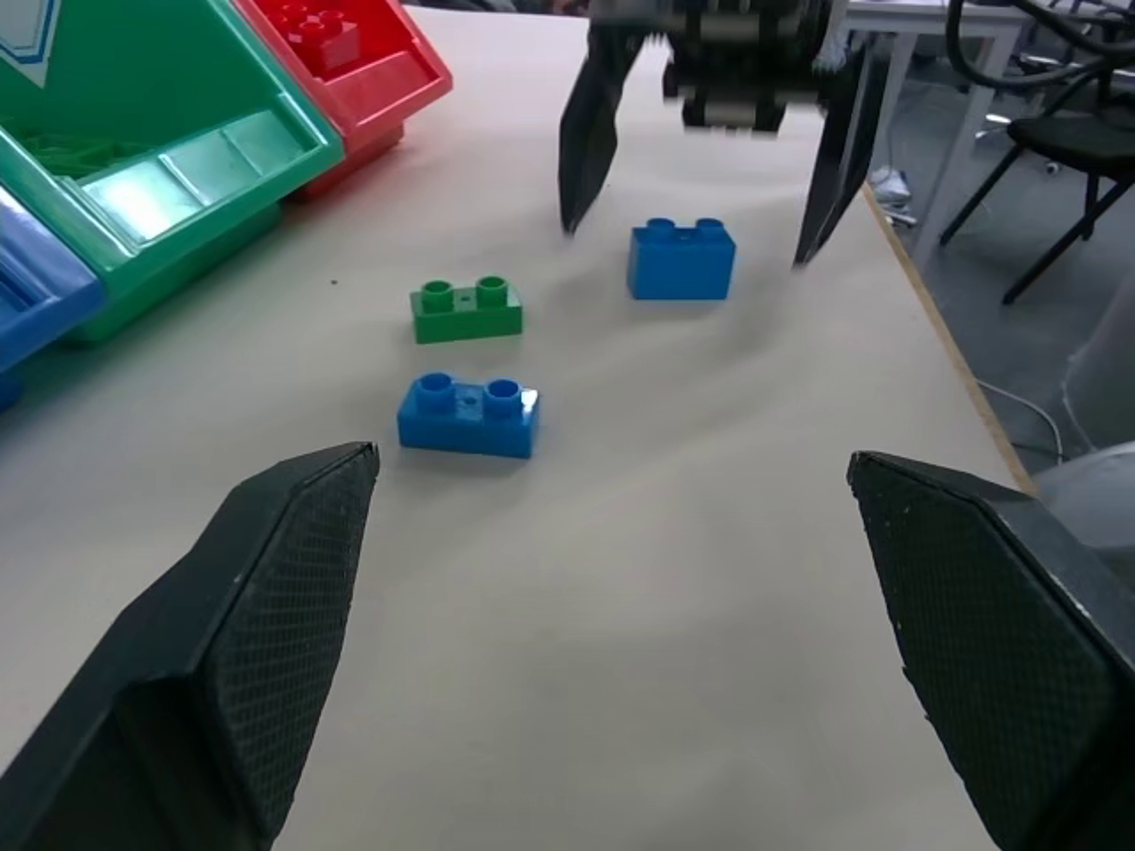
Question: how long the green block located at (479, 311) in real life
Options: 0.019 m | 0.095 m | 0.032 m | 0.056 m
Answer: 0.032 m

